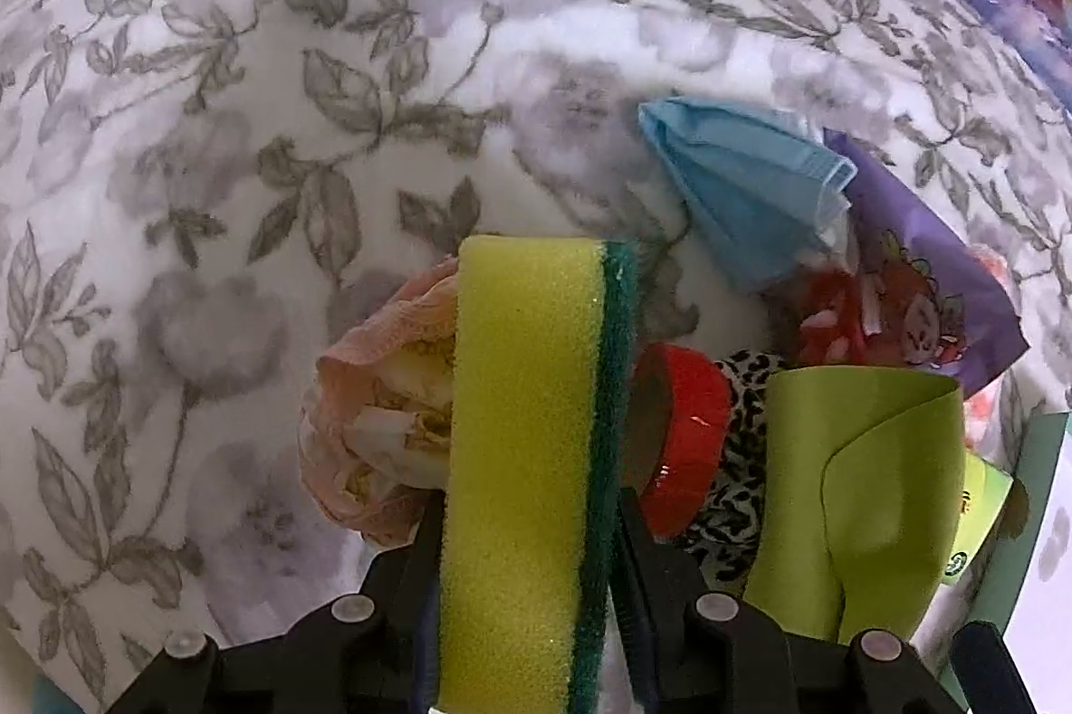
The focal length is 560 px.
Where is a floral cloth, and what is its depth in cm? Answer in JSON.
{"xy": [375, 12], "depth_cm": 19.9}
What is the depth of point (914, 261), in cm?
13.9
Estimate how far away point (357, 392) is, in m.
0.114
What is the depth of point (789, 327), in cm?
19.9
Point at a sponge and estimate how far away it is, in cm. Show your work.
Pixel: (546, 309)
Opposite edges: (449, 477), (617, 487)
Size in pixels = sqrt((617 - 449)^2 + (487 - 477)^2) = 168 px
Actual size: about 2.7 cm
Depth = focal length * actual size / size in pixels = 560 * 2.7 / 168 = 9.0 cm
